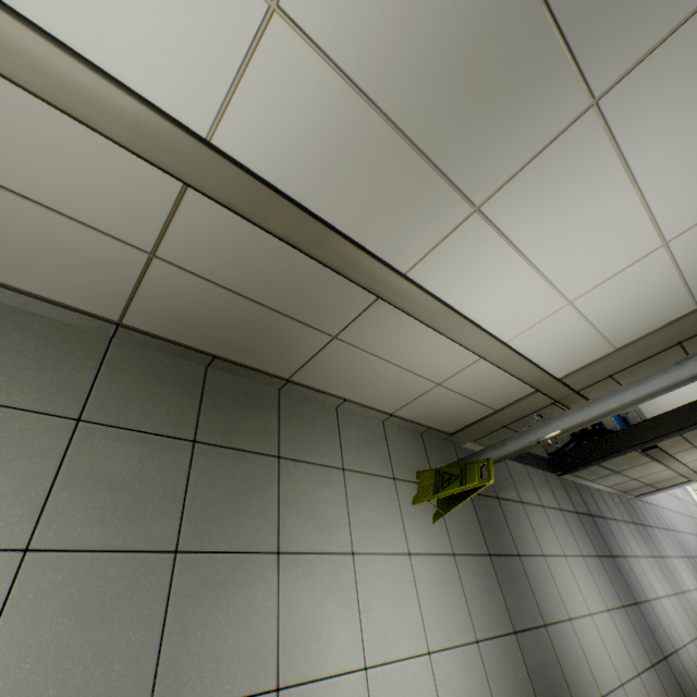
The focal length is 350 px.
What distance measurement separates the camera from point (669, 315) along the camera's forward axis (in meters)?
2.29

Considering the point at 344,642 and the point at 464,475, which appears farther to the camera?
the point at 464,475

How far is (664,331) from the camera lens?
7.82 ft

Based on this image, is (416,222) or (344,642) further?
(344,642)

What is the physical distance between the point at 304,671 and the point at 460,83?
2.41m

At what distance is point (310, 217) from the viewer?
1.40 metres

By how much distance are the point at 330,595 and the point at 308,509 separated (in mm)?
431

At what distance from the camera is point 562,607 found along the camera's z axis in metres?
3.16

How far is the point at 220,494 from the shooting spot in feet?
5.69

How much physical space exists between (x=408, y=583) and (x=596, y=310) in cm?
206

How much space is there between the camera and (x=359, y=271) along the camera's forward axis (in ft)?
5.40

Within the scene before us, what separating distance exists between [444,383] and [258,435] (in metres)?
1.40

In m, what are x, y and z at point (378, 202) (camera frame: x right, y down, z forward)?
(0.12, -0.60, 1.44)

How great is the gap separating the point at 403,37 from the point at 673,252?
1813 mm

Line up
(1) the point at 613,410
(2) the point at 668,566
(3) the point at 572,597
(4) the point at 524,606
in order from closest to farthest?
(1) the point at 613,410, (4) the point at 524,606, (3) the point at 572,597, (2) the point at 668,566

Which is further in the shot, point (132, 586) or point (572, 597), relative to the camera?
point (572, 597)

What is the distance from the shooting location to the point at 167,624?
134 centimetres

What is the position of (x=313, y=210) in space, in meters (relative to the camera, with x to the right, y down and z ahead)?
(-0.15, -0.57, 1.43)

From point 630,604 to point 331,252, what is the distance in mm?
5463

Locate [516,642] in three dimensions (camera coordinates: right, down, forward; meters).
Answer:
(1.22, 2.13, 2.53)

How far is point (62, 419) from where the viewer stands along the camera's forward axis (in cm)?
148

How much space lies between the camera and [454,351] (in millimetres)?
2312

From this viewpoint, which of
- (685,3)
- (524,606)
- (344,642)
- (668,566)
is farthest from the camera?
(668,566)
